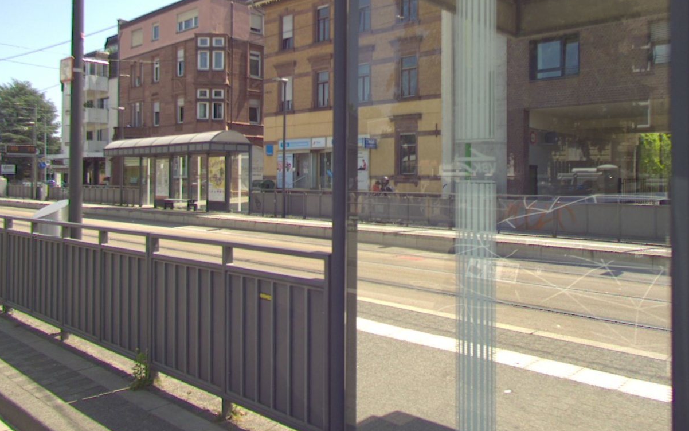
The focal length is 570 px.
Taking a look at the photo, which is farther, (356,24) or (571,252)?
(571,252)

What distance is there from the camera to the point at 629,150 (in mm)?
35852

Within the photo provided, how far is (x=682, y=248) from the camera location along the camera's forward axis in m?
11.2

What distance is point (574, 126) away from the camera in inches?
1088

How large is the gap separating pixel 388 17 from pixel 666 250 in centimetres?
1031

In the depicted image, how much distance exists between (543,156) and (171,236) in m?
17.2

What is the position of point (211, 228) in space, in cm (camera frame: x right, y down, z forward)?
(-436, 39, 1884)

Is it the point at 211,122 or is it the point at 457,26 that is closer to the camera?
the point at 457,26

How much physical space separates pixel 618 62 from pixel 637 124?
6.42 m

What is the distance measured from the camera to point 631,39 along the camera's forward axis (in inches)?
815

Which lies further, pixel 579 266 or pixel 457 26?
pixel 579 266

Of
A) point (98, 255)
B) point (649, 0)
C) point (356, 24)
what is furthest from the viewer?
point (98, 255)

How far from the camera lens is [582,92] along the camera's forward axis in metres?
22.0

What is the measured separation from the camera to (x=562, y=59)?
22.8 metres

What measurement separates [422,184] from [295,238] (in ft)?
42.8

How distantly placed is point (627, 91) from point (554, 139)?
4.40m

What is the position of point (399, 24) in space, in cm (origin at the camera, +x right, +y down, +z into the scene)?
(22, -75, 226)

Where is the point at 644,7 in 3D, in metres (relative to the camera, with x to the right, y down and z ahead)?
(1.77, -1.19, 3.29)

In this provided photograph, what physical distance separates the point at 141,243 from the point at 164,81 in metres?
31.9

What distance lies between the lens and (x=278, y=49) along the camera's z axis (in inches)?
1355

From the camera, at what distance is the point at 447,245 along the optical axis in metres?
12.7

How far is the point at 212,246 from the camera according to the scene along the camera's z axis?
13.9 m

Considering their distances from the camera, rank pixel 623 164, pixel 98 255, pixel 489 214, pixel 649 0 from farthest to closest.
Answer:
1. pixel 623 164
2. pixel 489 214
3. pixel 98 255
4. pixel 649 0
